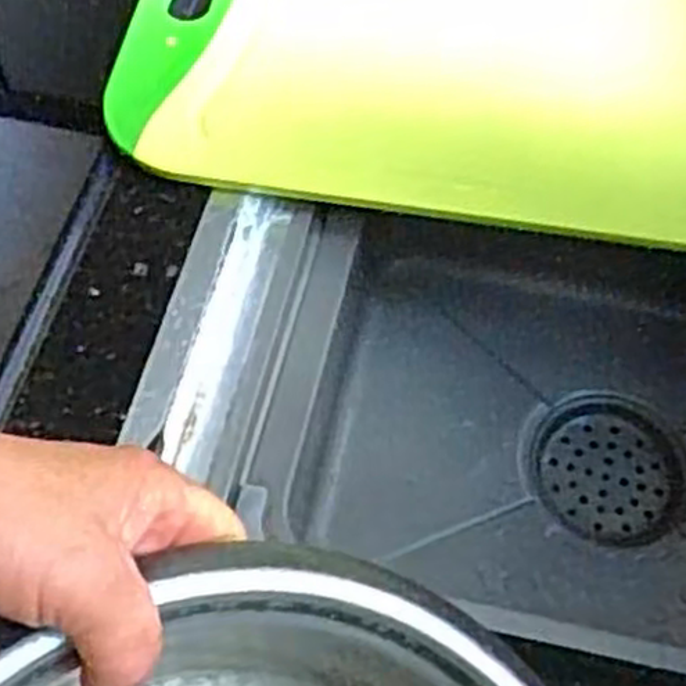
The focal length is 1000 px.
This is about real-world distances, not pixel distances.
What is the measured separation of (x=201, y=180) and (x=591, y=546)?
27.8 centimetres

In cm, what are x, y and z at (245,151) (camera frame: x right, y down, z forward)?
(-5.0, -9.9, 51.1)

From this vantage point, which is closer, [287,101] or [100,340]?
[100,340]

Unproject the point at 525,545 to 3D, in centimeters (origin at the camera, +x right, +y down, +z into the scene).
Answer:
(9.5, 10.5, 52.8)

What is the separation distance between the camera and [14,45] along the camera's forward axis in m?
1.55

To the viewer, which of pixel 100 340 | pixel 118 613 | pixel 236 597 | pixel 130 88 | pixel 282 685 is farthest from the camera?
pixel 130 88

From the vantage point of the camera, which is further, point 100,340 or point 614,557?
point 614,557

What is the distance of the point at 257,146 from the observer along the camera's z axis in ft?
1.68

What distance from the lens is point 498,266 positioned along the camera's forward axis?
1.983 feet

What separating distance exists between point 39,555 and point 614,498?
0.38 m

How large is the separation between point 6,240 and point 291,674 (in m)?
1.29

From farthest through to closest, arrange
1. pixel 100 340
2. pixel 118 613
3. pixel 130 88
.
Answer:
pixel 130 88, pixel 100 340, pixel 118 613

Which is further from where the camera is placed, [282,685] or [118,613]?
[282,685]

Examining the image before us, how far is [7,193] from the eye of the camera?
1536 mm

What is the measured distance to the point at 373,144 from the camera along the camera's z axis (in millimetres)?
506

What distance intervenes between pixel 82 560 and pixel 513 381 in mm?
360

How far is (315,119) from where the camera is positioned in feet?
1.71

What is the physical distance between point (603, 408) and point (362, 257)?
6.50 inches

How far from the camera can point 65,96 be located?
1613mm

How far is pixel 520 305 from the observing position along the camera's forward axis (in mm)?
600

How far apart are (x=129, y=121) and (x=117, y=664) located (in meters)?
0.31

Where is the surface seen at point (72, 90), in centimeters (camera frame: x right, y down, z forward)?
(-43.7, -40.9, 160.7)

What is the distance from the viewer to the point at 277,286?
48.8cm
